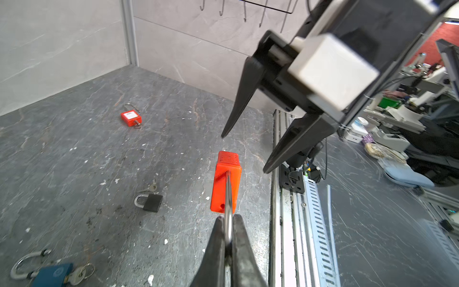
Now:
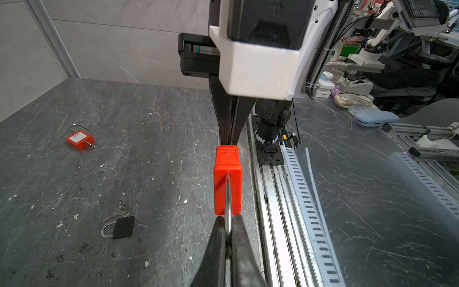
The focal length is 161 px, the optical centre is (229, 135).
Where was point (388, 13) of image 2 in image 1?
[439, 78]
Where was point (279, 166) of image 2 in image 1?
[298, 194]
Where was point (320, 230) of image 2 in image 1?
[331, 270]
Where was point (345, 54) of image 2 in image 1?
[383, 105]
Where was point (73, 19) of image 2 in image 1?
[149, 19]
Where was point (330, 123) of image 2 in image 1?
[357, 169]
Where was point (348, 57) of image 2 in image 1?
[386, 109]
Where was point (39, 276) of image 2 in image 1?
[82, 220]
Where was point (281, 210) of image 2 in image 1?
[294, 236]
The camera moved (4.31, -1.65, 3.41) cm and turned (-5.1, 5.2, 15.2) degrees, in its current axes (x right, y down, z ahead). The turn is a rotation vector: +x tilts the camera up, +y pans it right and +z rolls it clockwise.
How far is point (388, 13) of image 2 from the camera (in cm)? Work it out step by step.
Same point in image 1: (439, 78)
Lens distortion: small, but non-square pixels can throw off triangulation
Depth by eye ≈ 59.7 cm
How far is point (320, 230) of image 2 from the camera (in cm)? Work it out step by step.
Same point in image 1: (331, 270)
Lens distortion: small, but non-square pixels can throw off triangulation
Depth by eye ≈ 32.9 cm
